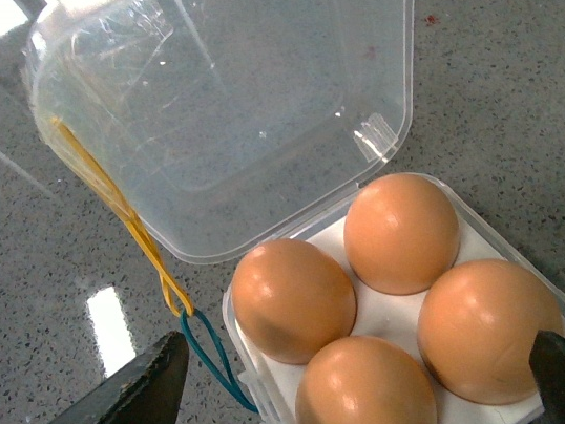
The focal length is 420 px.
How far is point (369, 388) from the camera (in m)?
0.105
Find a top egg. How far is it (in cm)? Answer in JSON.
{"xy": [401, 226], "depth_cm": 13.5}
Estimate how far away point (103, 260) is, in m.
0.232
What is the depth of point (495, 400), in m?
0.116
